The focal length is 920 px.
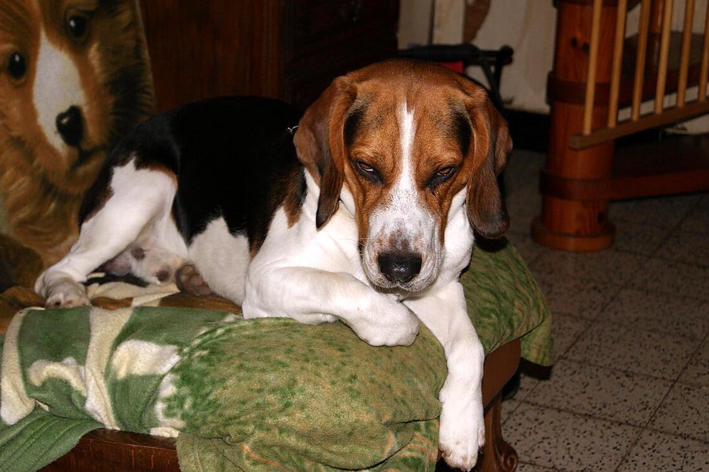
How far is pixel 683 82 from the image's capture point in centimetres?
469

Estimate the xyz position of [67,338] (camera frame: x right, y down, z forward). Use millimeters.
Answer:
(-738, 263, 2366)

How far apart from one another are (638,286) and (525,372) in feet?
3.49

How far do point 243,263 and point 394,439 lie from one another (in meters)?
0.92

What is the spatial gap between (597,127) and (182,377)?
320 cm

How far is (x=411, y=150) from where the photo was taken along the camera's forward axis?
2208 mm

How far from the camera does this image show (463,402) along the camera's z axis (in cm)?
234

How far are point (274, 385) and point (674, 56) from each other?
3988 mm

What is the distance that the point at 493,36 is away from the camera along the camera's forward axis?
21.0 feet

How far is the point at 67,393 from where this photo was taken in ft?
7.23

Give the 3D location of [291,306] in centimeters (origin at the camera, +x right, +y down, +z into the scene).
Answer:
(-16, 18, 229)

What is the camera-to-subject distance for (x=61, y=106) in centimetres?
309

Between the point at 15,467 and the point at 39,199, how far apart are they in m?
1.12

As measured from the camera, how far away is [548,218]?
499cm

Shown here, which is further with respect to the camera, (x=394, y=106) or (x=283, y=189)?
(x=283, y=189)

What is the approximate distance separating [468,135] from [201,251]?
1051 mm

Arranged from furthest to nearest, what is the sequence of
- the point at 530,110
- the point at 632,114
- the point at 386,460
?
the point at 530,110
the point at 632,114
the point at 386,460

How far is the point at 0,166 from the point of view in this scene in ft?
9.51

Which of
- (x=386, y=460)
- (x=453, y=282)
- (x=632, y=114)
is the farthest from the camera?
(x=632, y=114)

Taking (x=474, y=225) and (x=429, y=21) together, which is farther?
(x=429, y=21)

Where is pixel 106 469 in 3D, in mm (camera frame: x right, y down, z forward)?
(-588, 553, 2182)

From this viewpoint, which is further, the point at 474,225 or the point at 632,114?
the point at 632,114

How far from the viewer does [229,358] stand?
2125mm
